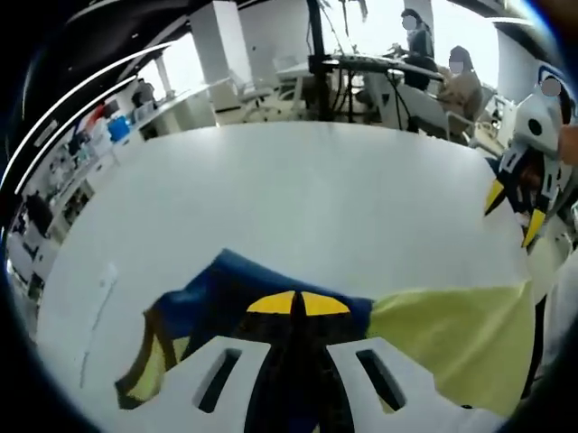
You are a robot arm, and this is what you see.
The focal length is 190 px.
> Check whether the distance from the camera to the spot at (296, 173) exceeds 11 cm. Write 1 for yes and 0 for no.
1
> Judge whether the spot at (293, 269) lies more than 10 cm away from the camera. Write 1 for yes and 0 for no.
1
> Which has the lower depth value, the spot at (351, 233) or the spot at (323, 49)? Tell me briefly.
Going with the spot at (351, 233).
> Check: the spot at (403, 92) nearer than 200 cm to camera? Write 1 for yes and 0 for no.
1
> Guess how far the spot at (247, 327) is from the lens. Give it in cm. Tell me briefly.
Roughly 6.8 cm.
